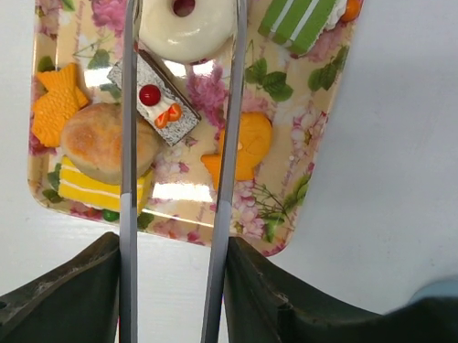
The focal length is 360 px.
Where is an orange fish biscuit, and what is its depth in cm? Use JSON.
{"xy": [64, 100], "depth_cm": 26.2}
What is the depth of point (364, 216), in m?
0.272
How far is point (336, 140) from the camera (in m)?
0.259
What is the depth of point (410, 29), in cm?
23.2
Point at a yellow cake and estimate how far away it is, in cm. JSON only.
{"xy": [80, 188], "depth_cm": 26.8}
